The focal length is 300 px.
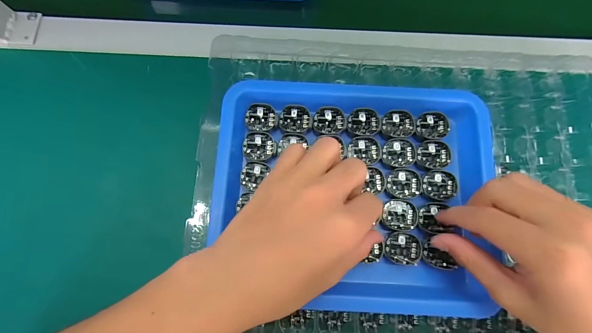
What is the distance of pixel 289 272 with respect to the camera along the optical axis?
0.152 m

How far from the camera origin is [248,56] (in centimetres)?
29.9

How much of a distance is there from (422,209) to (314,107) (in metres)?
0.124

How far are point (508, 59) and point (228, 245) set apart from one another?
309mm

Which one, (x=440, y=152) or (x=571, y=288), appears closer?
(x=571, y=288)

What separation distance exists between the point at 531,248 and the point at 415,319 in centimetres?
13.2

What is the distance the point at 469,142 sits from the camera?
0.248 metres

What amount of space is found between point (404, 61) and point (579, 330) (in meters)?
0.238

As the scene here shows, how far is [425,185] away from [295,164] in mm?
123

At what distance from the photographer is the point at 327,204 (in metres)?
0.160

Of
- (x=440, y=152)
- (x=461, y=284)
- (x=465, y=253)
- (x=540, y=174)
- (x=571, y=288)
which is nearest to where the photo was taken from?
(x=571, y=288)

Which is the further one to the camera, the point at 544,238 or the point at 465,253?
the point at 465,253

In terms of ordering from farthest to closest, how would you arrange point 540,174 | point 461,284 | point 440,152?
1. point 540,174
2. point 440,152
3. point 461,284

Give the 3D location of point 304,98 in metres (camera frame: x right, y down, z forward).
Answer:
(0.008, -0.061, 0.263)

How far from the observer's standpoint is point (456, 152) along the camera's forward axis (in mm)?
259

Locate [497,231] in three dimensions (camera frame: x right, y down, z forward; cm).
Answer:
(11.9, 3.8, 17.4)

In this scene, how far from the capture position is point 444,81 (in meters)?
0.304

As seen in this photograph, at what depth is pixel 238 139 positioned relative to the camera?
0.821 feet

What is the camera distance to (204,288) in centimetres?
15.5

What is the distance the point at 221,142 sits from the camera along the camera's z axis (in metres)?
0.239

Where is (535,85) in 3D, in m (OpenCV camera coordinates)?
(0.248, -0.085, 0.305)

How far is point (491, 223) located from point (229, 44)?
26.2 centimetres

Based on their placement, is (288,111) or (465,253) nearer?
(465,253)
